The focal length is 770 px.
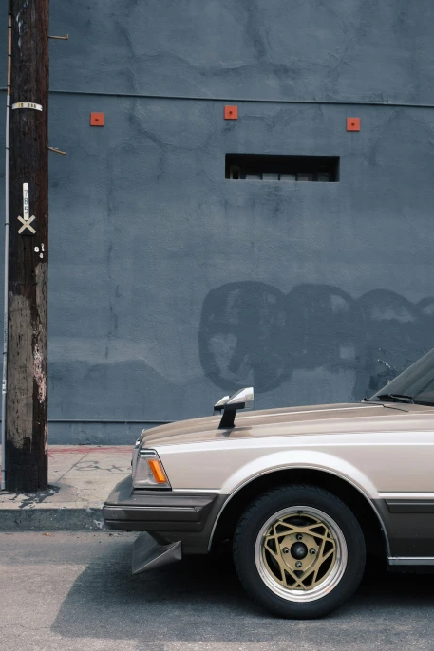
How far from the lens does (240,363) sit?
1018 cm

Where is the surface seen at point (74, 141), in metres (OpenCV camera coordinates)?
(-1.91, -2.46, 10.32)

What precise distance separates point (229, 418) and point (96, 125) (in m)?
6.87

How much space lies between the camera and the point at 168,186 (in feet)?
33.9

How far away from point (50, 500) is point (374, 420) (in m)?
3.51

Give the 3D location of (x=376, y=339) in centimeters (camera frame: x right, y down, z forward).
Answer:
(213, 18, 1022)

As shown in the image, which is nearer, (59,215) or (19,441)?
(19,441)

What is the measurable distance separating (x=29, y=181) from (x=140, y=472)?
12.5 feet

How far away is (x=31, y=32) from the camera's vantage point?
7.21 meters

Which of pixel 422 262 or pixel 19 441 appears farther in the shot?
pixel 422 262

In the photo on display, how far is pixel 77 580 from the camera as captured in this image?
16.1 feet

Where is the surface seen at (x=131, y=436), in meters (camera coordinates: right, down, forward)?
(-1.13, 1.46, 10.10)

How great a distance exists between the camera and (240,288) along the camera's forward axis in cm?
1024

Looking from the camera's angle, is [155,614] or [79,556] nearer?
[155,614]

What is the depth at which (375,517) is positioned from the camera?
4182 mm

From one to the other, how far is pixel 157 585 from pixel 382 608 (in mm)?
1392

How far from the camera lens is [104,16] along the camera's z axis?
10410 millimetres

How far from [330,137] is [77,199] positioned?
11.5 ft

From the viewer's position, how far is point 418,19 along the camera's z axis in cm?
1052

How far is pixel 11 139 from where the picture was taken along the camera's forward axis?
283 inches

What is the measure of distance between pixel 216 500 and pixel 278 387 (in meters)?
6.06

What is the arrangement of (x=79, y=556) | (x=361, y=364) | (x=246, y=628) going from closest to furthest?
1. (x=246, y=628)
2. (x=79, y=556)
3. (x=361, y=364)

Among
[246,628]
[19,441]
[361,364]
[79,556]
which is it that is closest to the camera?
[246,628]
